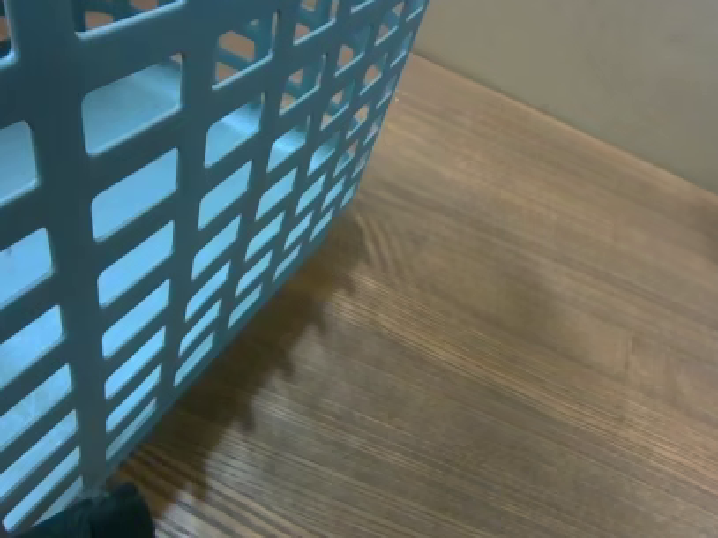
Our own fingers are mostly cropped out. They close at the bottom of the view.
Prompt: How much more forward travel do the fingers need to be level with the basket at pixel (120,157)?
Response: About 43 mm.

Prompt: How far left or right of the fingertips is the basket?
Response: 64 mm left.

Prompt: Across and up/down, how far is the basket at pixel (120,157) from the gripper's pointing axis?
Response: 64 mm left, 50 mm up.

